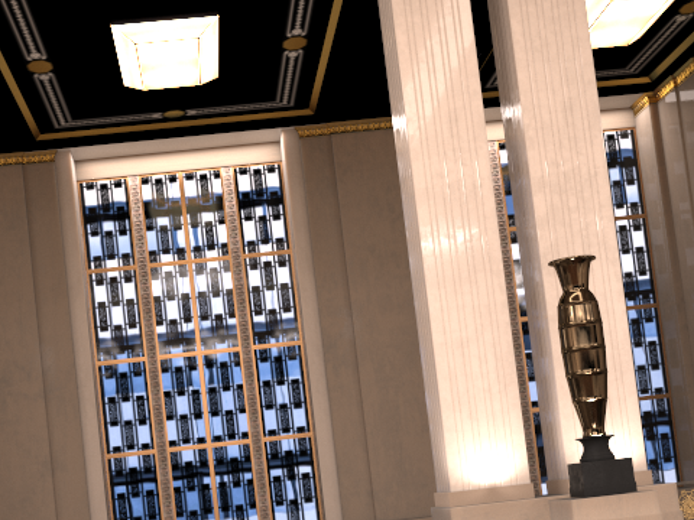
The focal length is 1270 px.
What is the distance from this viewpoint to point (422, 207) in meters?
11.3

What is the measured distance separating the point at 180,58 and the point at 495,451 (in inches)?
252

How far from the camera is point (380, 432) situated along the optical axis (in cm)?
1760

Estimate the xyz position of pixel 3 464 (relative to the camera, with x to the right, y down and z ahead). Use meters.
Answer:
(-4.69, 2.78, 16.99)

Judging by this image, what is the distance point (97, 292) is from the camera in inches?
717

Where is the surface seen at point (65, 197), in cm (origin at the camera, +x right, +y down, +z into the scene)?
(-394, -88, 1786)

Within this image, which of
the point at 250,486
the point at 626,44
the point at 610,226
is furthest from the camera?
the point at 250,486

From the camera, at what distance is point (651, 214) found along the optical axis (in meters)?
19.1

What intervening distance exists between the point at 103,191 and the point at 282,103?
3.00 meters

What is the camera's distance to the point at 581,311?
9.82 meters

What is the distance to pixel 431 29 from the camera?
11623 millimetres

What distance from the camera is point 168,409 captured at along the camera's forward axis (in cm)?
1801

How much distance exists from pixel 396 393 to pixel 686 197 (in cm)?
481

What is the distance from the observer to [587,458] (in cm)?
969

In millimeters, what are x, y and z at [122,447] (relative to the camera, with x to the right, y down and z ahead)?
(-3202, 2658, 17849)

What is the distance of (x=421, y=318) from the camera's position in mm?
11538

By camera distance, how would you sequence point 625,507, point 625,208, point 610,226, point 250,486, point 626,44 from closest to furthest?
1. point 625,507
2. point 610,226
3. point 626,44
4. point 250,486
5. point 625,208

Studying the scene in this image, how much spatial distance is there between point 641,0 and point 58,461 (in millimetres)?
9436

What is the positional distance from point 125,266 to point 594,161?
343 inches

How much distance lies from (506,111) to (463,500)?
366 cm

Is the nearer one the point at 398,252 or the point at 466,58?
the point at 466,58

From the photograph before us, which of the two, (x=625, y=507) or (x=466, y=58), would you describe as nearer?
(x=625, y=507)

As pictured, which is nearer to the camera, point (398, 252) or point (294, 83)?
point (294, 83)
